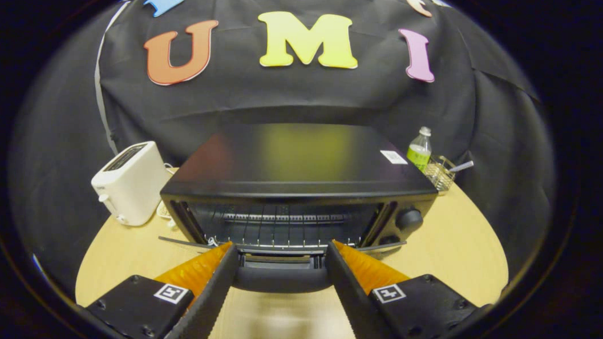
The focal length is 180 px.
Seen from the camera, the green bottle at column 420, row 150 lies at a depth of 0.405 m.
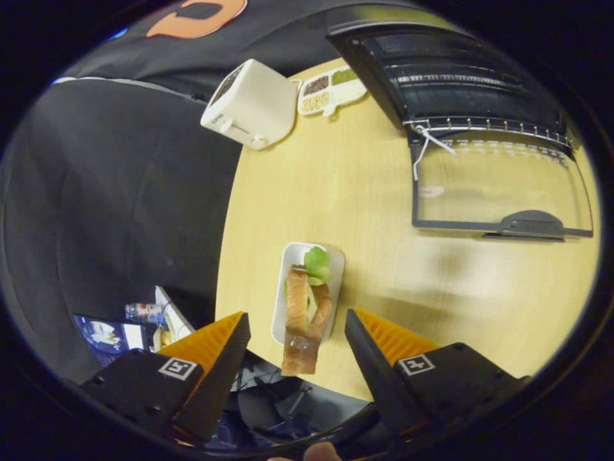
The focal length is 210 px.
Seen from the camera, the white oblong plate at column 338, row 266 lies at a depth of 0.258 m.
